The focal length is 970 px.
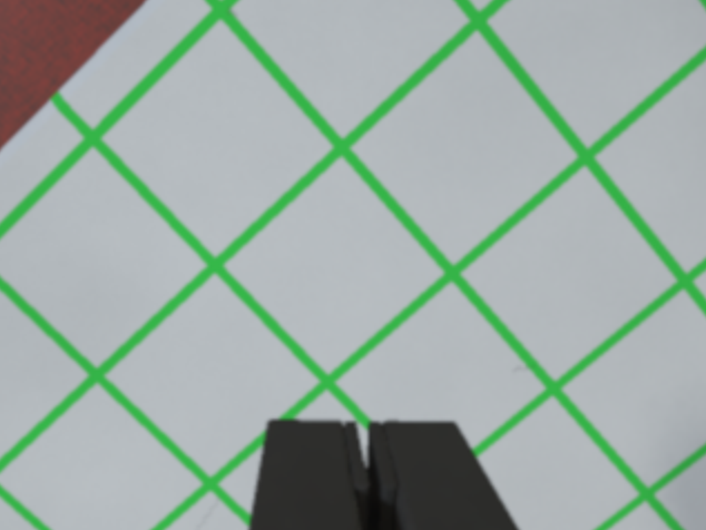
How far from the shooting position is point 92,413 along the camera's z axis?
0.168 m

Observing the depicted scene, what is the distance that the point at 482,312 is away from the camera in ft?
0.566

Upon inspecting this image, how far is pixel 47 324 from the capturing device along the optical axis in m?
0.164

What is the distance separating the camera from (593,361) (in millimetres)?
177

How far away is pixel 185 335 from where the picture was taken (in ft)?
0.549
